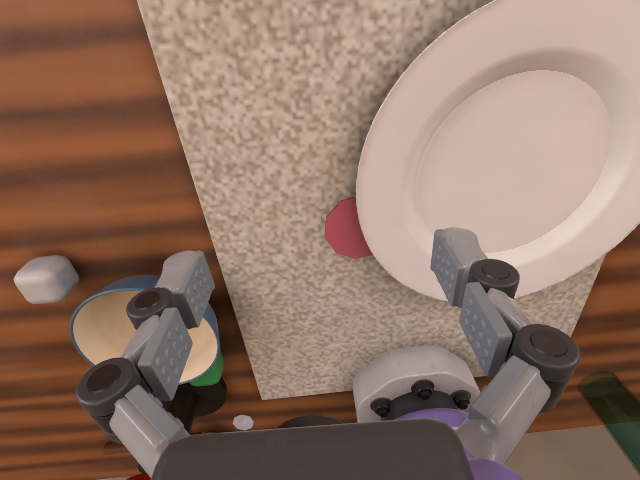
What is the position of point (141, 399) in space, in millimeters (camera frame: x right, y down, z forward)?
(-40, 36, 79)

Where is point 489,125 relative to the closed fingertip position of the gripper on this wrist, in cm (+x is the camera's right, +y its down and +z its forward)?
(13.0, -9.4, 13.7)

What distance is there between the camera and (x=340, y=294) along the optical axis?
14.09 inches

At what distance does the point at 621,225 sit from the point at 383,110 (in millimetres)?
245

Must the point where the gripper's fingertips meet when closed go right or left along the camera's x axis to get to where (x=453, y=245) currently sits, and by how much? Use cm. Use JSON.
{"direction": "right", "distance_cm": 4.4}

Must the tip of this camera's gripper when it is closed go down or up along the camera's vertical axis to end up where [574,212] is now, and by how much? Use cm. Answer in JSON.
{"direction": "up", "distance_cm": 3.1}

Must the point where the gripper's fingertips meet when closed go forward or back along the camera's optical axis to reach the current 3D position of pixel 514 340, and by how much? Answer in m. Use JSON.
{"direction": "back", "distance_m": 0.045}

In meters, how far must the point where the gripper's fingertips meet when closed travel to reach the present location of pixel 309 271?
0.211

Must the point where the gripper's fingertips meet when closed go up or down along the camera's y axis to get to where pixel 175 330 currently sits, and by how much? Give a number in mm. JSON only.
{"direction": "down", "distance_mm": 20}

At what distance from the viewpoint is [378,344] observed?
402mm

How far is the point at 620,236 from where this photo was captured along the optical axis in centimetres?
31.6

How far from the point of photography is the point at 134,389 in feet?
0.267

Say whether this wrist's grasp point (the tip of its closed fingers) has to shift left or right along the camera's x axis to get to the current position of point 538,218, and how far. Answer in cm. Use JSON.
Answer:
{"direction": "right", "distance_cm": 19.7}

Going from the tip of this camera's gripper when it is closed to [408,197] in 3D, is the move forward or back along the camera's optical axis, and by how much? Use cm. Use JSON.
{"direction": "forward", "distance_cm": 16.0}

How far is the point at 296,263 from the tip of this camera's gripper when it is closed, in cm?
20.5

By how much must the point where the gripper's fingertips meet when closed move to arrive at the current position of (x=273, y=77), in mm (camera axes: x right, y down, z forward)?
(-33, -120, 115)

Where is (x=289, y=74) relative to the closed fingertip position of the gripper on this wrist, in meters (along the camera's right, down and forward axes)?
(-0.021, -0.122, 0.115)

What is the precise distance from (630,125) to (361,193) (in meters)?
0.210

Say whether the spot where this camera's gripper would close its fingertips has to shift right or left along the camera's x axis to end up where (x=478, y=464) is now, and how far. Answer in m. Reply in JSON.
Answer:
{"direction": "right", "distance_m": 0.024}

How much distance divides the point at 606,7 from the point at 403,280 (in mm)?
237
